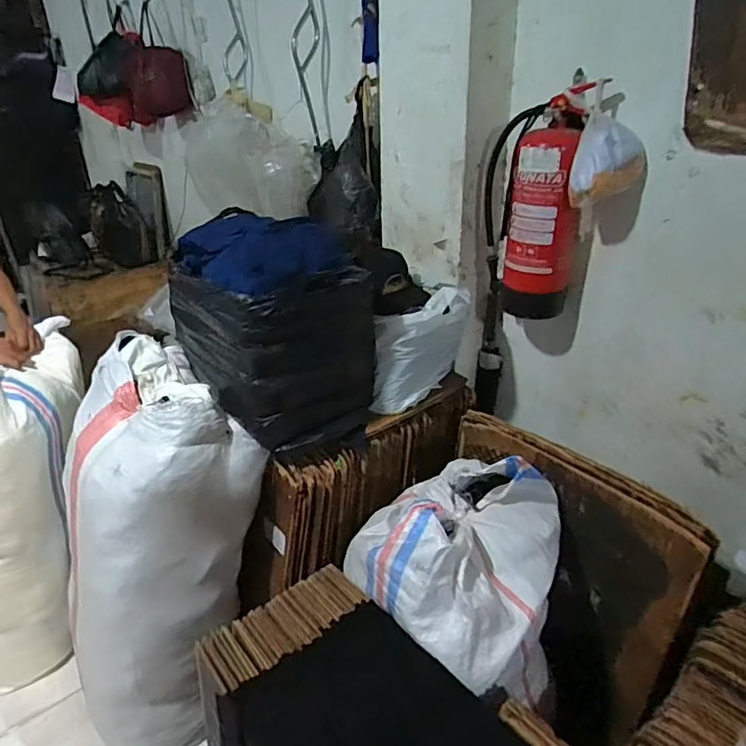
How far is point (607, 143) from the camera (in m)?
1.08
